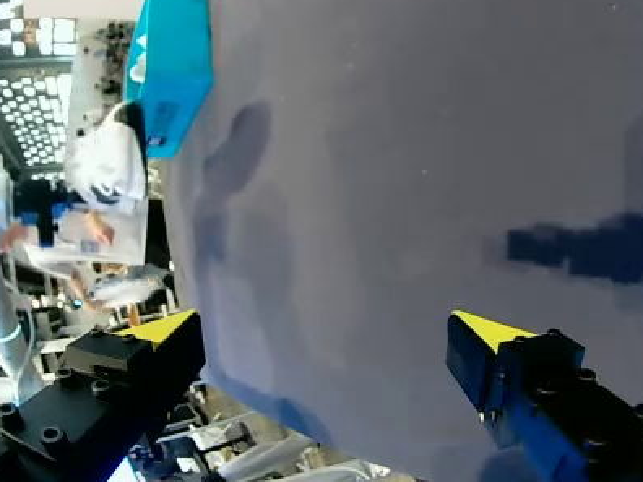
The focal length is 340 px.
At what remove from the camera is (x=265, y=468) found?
160.9cm

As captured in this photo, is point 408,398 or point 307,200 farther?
point 307,200

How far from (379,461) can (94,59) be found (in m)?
7.763

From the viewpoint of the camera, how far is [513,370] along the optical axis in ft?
0.214

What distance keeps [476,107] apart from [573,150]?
0.078 metres

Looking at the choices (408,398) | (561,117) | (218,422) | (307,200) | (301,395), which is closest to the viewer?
(561,117)

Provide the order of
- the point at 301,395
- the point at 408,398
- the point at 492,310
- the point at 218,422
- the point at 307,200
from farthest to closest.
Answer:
1. the point at 218,422
2. the point at 301,395
3. the point at 307,200
4. the point at 408,398
5. the point at 492,310

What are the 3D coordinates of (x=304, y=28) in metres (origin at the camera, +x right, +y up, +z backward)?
(-0.021, 0.248, -0.345)

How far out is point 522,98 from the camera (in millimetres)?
182

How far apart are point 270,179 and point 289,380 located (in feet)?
0.992

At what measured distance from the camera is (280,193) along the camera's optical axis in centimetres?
43.4

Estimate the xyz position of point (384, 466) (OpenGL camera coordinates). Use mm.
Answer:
(74, -282, -351)

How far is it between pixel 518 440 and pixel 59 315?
7.678m

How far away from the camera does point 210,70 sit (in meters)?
0.575

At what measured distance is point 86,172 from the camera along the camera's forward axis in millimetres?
397

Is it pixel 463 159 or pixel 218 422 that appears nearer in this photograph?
pixel 463 159

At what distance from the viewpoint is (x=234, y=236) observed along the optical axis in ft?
1.874

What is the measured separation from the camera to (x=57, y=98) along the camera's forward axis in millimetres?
4901

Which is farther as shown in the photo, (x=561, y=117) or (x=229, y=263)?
(x=229, y=263)

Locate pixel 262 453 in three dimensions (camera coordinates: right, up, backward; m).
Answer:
(-0.337, -1.240, -1.676)

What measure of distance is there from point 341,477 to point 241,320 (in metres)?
1.299

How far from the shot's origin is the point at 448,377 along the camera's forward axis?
0.265 metres

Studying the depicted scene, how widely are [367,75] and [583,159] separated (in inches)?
8.01
